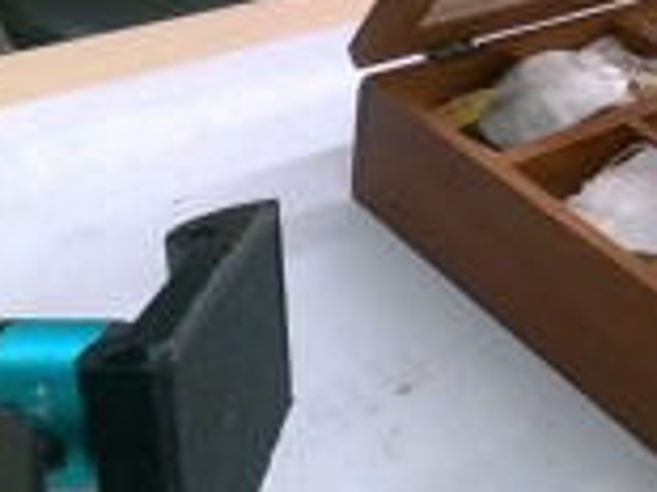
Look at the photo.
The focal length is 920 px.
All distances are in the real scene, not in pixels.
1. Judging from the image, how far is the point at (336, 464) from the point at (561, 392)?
approx. 74 mm
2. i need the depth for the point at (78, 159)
approx. 366 mm
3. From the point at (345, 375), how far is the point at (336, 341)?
approx. 15 mm
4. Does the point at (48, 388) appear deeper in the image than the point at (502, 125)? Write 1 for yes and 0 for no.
0
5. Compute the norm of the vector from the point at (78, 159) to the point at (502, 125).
approx. 162 mm
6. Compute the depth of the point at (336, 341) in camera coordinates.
approx. 292 mm
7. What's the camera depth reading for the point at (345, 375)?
approx. 280 mm
